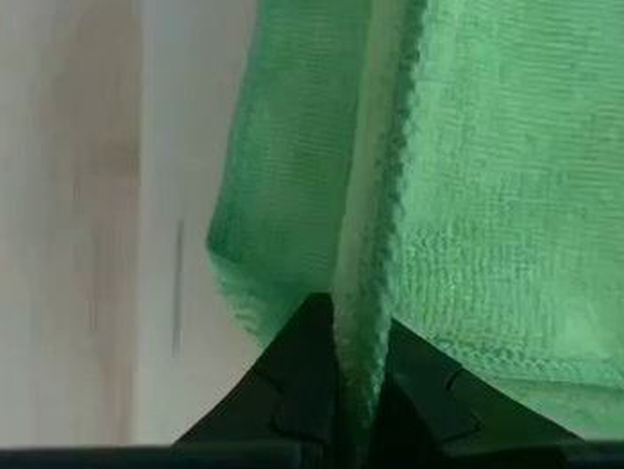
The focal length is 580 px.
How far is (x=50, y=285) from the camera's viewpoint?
0.531ft

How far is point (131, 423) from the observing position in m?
0.162

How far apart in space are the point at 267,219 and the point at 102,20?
7.3 centimetres

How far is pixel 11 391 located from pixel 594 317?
15.7 cm

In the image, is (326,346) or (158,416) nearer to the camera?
(326,346)

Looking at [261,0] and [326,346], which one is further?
[261,0]

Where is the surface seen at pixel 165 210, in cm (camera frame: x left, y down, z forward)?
(4.0, -0.7, 15.6)

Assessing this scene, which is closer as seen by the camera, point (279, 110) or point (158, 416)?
point (279, 110)

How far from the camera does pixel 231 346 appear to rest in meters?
0.157

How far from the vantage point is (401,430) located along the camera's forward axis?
73mm

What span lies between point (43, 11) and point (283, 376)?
13.5 cm

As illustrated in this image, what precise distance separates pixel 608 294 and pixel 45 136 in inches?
5.88

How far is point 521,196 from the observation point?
5.14 inches

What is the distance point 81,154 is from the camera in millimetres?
158

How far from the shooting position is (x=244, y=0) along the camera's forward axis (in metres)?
0.149

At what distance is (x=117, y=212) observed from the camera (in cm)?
15.8

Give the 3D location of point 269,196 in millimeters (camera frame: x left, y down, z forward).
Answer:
(11, -9, 141)

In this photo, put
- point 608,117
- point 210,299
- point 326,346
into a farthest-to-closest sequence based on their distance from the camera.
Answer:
point 210,299
point 608,117
point 326,346

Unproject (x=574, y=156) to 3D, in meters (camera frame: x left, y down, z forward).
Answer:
(-0.059, -0.017, 0.131)

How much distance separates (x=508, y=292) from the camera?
0.132 meters

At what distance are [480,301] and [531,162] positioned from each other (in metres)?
0.033

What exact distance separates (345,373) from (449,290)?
0.053 m

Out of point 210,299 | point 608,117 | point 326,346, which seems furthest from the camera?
point 210,299
